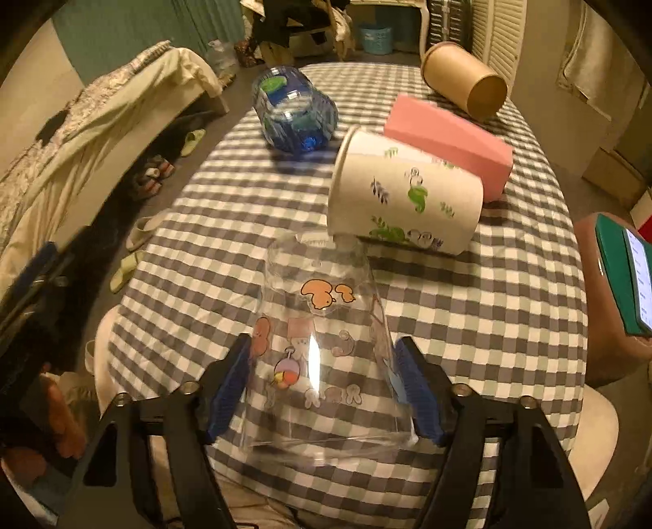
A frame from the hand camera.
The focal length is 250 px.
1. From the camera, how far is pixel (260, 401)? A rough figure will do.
Close to 8 centimetres.
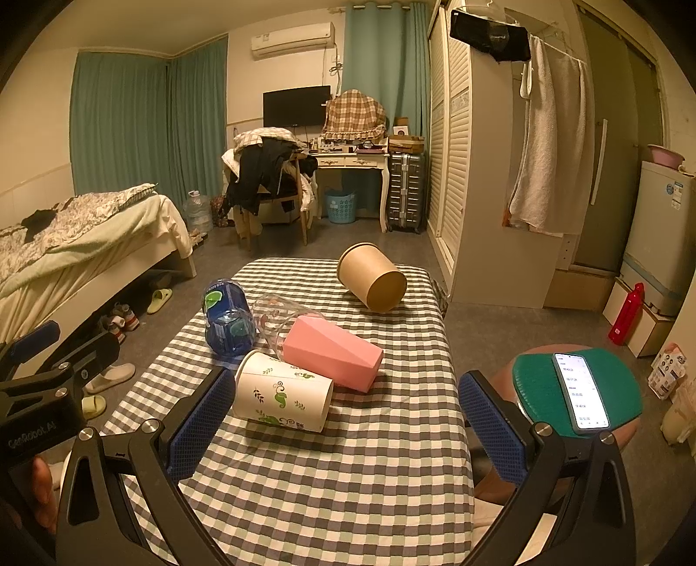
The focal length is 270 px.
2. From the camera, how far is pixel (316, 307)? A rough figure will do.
Close to 43 centimetres.
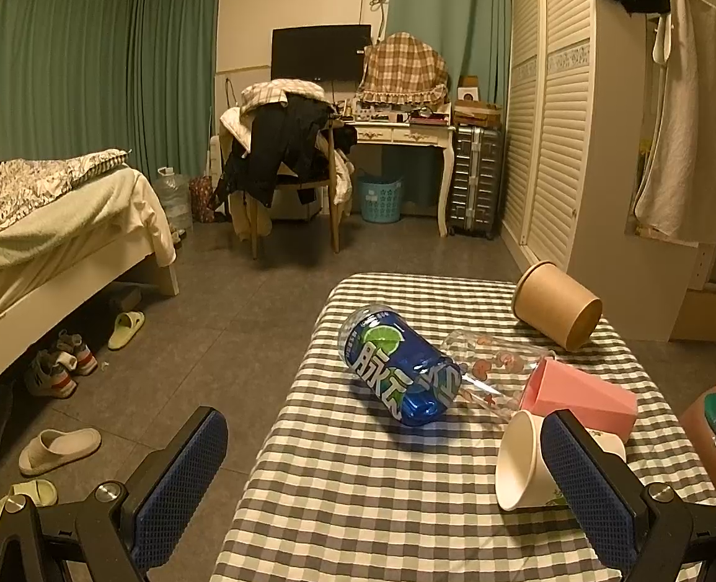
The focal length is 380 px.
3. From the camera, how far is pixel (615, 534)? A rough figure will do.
Close to 6 centimetres.
